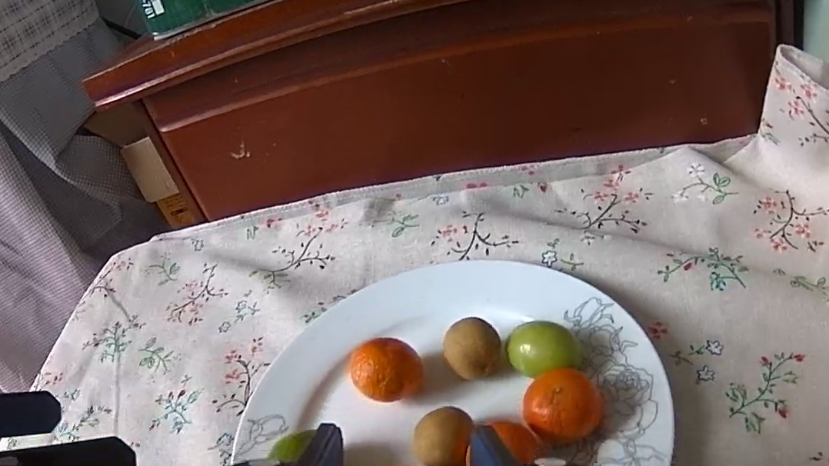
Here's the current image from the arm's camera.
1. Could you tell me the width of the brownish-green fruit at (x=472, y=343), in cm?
2.9
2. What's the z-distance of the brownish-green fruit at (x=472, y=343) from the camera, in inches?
10.2
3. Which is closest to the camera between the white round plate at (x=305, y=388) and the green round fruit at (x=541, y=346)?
green round fruit
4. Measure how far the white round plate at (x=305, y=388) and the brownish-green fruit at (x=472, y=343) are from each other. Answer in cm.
9.4
